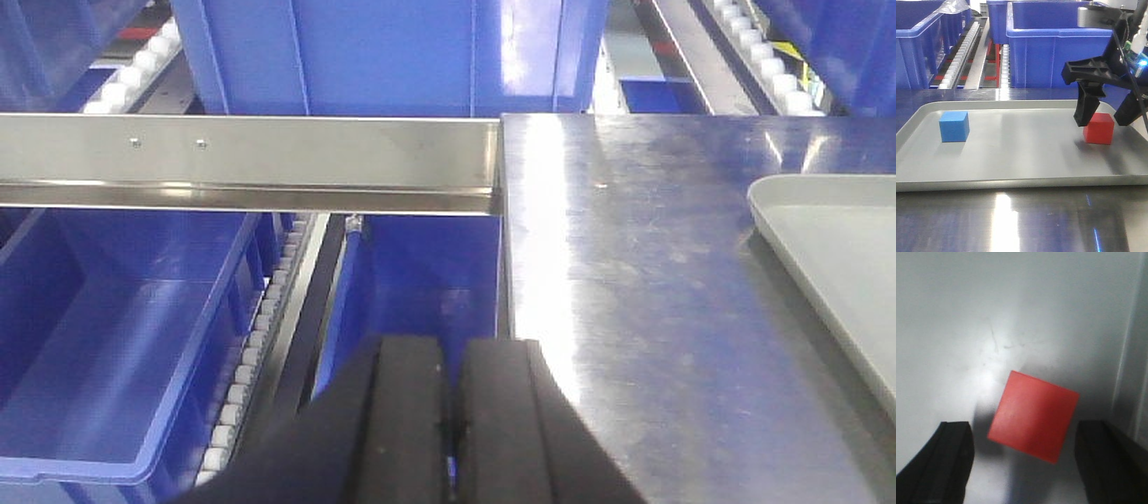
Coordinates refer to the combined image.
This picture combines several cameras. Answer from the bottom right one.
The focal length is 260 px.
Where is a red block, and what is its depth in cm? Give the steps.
Location: (1034, 416)
Edge pixels: (1021, 451), (1046, 381)
Size in pixels = √((1046 - 1021)² + (451 - 381)²) = 74 px
Physical size ≈ 3.5 cm
Distance = focal length × physical size / size in pixels = 260 × 3.5 / 74 = 12.3 cm
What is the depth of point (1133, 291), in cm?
15.8
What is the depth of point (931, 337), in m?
0.170
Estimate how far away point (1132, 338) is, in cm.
15.3
